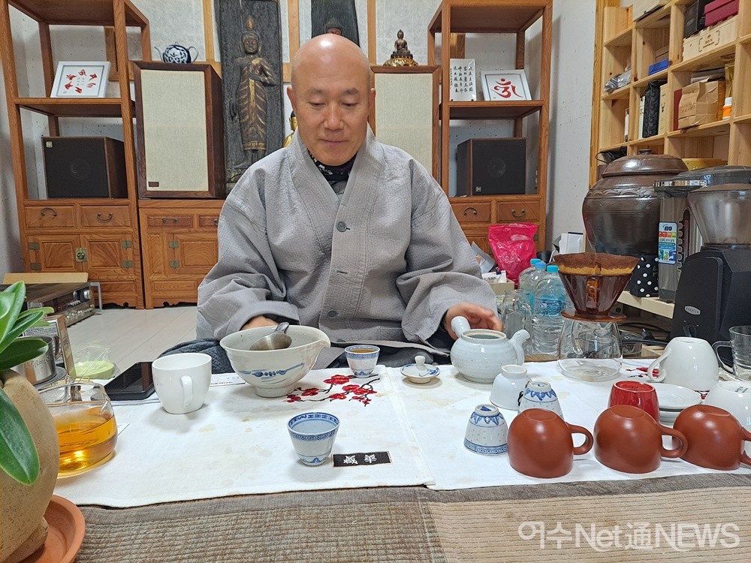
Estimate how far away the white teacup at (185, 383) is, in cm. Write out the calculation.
Edges: (181, 353), (181, 414)
Real span ≈ 9.0 cm
Apparent span = 414 − 353 = 61 px
Focal length ≈ 520 px
Depth = focal length × real span ÷ apparent span = 520 × 9.0 ÷ 61 = 76.7 cm
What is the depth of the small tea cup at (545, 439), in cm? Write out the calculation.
Edges: (507, 443), (593, 443)
Real span ≈ 9.9 cm
Apparent span = 593 − 507 = 86 px
Depth = focal length × real span ÷ apparent span = 520 × 9.9 ÷ 86 = 59.9 cm
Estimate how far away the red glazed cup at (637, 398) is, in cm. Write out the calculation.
Edges: (610, 392), (659, 406)
Real span ≈ 7.0 cm
Apparent span = √((659 − 610)² + (406 − 392)²) = 51 px
Depth = focal length × real span ÷ apparent span = 520 × 7.0 ÷ 51 = 71.4 cm
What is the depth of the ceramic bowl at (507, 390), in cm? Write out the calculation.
Edges: (517, 364), (500, 408)
Real span ≈ 7.1 cm
Apparent span = √((517 − 500)² + (408 − 364)²) = 47 px
Depth = focal length × real span ÷ apparent span = 520 × 7.1 ÷ 47 = 78.6 cm
